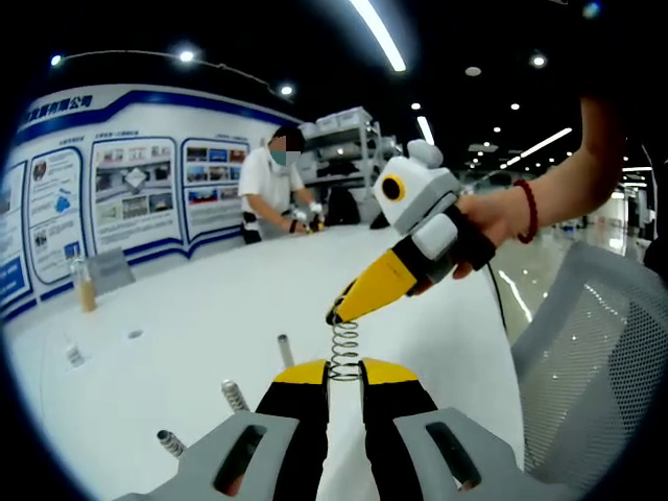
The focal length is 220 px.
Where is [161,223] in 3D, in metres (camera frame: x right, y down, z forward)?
(-1.683, -0.305, 1.587)

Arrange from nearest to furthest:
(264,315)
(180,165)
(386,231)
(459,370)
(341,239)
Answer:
(459,370) < (264,315) < (341,239) < (386,231) < (180,165)

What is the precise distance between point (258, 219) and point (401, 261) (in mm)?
1478

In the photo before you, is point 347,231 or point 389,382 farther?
point 347,231

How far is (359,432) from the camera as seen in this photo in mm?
149

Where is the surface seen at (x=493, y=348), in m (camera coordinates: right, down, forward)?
(0.202, 0.121, 0.222)

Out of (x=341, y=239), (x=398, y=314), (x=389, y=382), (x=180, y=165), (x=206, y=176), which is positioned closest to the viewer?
(x=389, y=382)

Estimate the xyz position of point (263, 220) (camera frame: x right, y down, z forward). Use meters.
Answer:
(-0.521, -0.243, 1.455)

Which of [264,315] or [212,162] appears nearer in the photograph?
[264,315]

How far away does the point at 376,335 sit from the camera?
0.30 m

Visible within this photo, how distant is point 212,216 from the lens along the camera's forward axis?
2.14m

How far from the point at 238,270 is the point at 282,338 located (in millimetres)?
582

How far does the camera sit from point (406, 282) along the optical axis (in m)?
0.13

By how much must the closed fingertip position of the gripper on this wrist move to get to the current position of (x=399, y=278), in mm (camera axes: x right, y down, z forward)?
(32, -46, 11)

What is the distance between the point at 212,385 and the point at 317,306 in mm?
248

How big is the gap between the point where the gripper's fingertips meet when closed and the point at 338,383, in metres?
0.13

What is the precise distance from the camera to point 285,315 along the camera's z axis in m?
0.39

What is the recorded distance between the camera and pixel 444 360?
22.7 centimetres

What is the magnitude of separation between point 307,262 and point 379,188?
56.6 centimetres

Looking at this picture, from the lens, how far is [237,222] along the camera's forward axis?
2.46 meters

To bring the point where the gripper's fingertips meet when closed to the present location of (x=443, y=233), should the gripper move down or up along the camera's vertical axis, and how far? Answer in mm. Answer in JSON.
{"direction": "up", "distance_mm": 74}

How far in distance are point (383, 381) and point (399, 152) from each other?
4014 mm

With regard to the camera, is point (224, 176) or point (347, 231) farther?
point (224, 176)

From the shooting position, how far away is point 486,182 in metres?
4.66

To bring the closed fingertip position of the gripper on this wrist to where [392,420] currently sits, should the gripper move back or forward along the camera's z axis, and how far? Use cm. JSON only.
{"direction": "back", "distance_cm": 6.3}

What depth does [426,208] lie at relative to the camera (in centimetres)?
18.6

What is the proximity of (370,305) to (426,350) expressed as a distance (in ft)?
0.62
